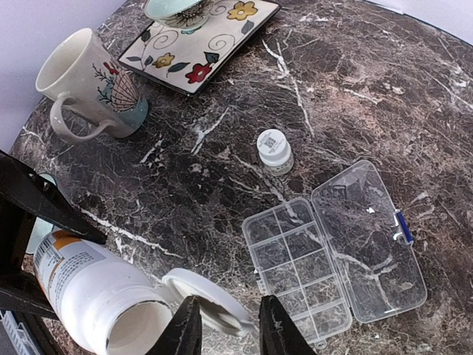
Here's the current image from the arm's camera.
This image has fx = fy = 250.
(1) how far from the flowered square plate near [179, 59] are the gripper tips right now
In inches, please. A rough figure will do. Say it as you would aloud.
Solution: thirteen inches
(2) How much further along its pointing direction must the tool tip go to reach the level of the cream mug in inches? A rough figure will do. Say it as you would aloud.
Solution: seven inches
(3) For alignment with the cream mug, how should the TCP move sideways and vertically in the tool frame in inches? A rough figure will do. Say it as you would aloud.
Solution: six inches to the left / three inches up
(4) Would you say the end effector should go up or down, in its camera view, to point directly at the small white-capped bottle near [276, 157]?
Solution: up
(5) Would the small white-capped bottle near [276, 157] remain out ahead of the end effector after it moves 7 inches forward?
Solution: no
